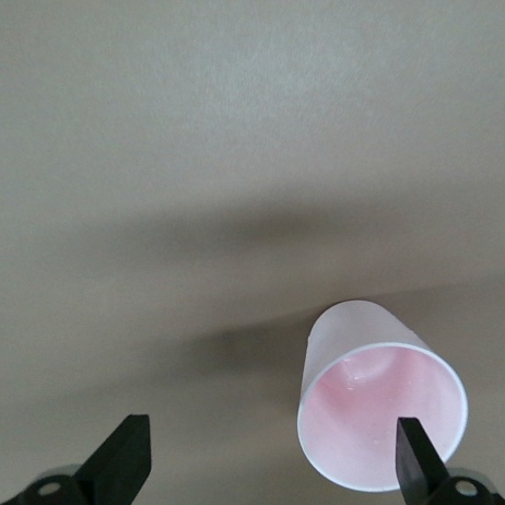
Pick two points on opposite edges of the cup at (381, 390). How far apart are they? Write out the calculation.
True span ≈ 7.7 cm
Edge pixels: (312, 465), (424, 344)
Span in the image = √((424 - 312)² + (465 - 344)²) = 165 px
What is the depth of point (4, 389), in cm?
26.2
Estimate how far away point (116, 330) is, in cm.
25.5
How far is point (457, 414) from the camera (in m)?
0.193
